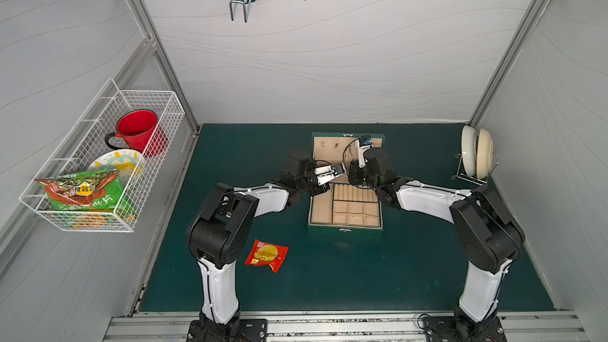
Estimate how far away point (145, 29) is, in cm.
90.5
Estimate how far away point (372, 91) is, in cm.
116.4
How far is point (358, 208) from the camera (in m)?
0.94
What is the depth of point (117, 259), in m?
0.81
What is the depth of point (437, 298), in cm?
82.0
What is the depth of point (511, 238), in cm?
51.5
